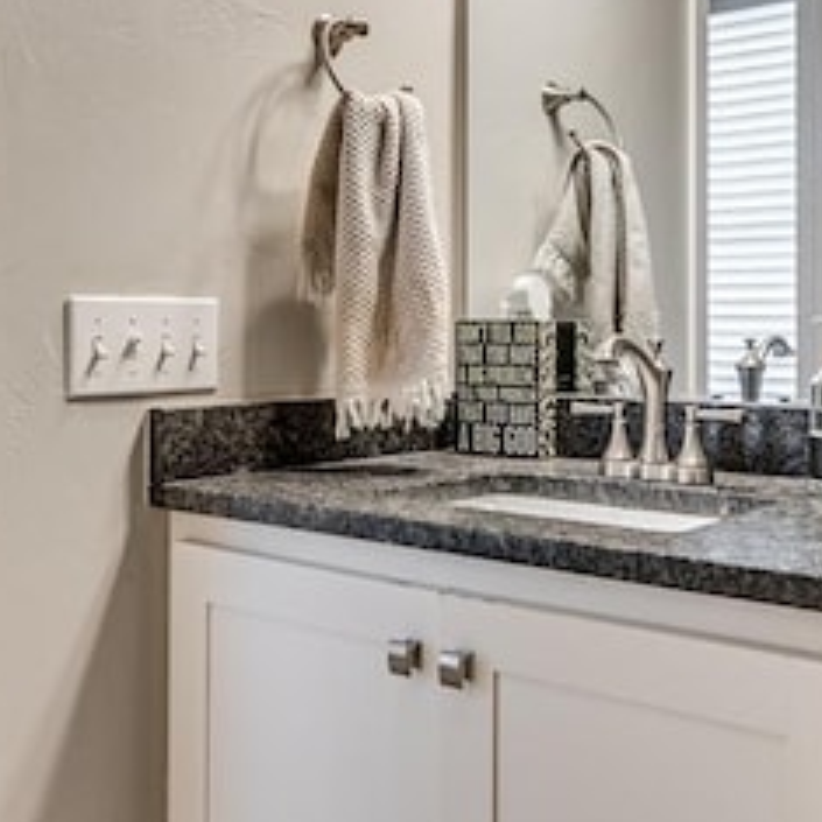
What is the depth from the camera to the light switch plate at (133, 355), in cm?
142.2
